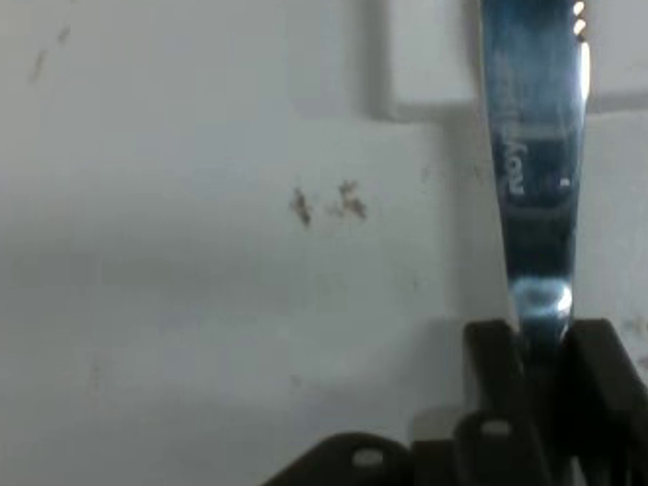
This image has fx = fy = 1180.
the steel located at (531,155) depth value: 19.6 centimeters
distance from camera to the spot at pixel (385,399): 21.7 centimeters
the spot at pixel (120,328) distance from lens: 22.3 centimeters
